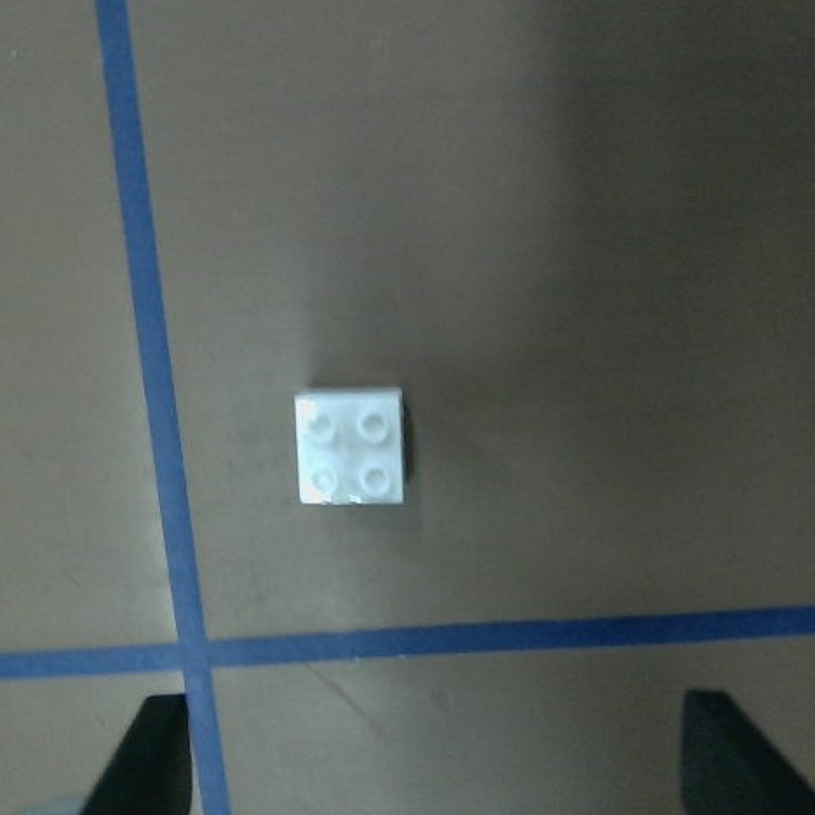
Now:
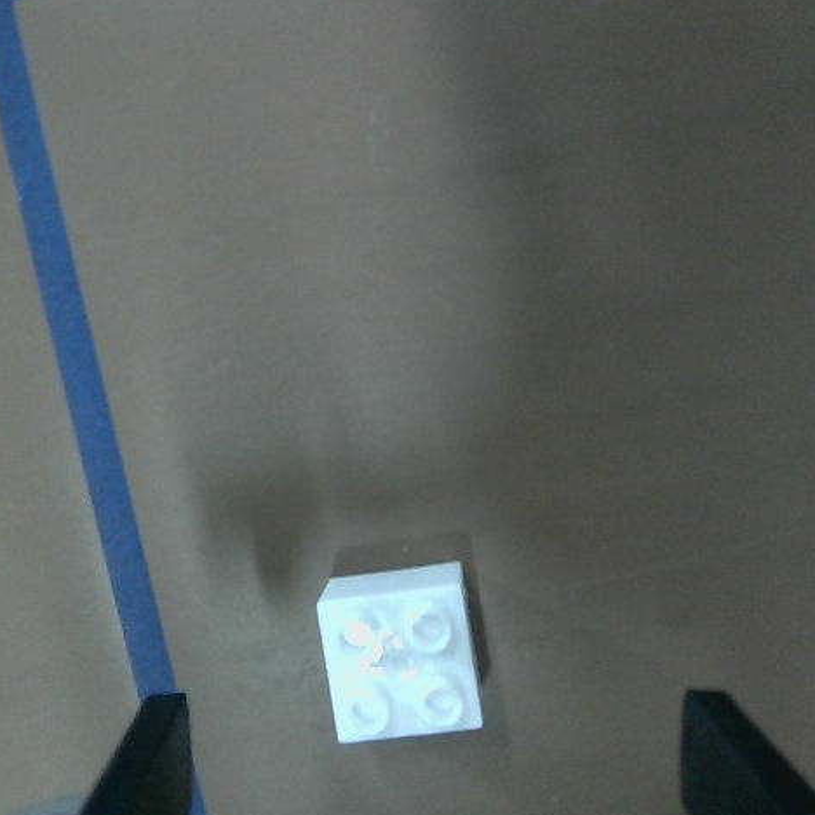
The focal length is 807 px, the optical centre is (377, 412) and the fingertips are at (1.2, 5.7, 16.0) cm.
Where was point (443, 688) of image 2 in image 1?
[377, 469]
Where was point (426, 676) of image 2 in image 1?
[366, 460]
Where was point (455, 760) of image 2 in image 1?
[382, 536]
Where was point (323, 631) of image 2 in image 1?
[297, 420]
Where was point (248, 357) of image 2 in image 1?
[264, 212]
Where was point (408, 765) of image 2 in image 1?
[347, 533]
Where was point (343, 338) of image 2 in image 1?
[337, 208]
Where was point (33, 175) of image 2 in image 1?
[117, 45]
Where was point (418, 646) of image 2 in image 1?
[364, 437]
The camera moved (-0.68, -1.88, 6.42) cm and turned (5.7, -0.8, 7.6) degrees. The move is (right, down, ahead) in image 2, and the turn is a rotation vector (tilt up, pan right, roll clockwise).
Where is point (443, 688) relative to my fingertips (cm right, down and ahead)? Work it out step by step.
In image 1: (377, 469)
Lens distortion: small
Corrected for the turn = (377, 469) rotated by (-5.7, 0.8, -7.6) degrees = (401, 549)
Disparity in y = 549 - 688 = -139 px
Pixels from centre = 549 - 412 = 137 px
Depth = (focal length * move down - pixels from centre * move ahead) / disparity = (807 * (-1.88) - 137 * 6.42) / (-139) = (-1517.16 - 879.54) / (-139) = -2396.7 / (-139) = 17.2 cm
Right of the camera = (x - centre x) * depth / focal length = (443 - 377) * 17.2 / 807 = 1.4 cm
Down from the camera = (y - centre y) * depth / focal length = (688 - 412) * 17.2 / 807 = 5.9 cm
Offset = (right, down, depth) - fingertips = (1.4, 5.9, 17.2) - (1.2, 5.7, 16.0) = (0.2, 0.2, 1.2) cm
If I closed now, would that point be between the fingertips? maybe
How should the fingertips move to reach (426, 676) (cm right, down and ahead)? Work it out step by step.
In image 1: (366, 460)
Lens distortion: small
Corrected for the turn = (366, 460) rotated by (-5.7, 0.8, -7.6) degrees = (389, 541)
Disparity in y = 541 - 676 = -135 px
Pixels from centre = 541 - 412 = 129 px
Depth = (focal length * move down - pixels from centre * move ahead) / disparity = (807 * (-1.88) - 129 * 6.42) / (-135) = (-1517.16 - 828.18) / (-135) = -2345.34 / (-135) = 17.4 cm
Right of the camera = (x - centre x) * depth / focal length = (426 - 377) * 17.4 / 807 = 1.1 cm
Down from the camera = (y - centre y) * depth / focal length = (676 - 412) * 17.4 / 807 = 5.7 cm
Offset = (right, down, depth) - fingertips = (1.1, 5.7, 17.4) - (1.2, 5.7, 16.0) = (-0.1, 0.0, 1.4) cm
If I closed now, would that point be between the fingertips? maybe
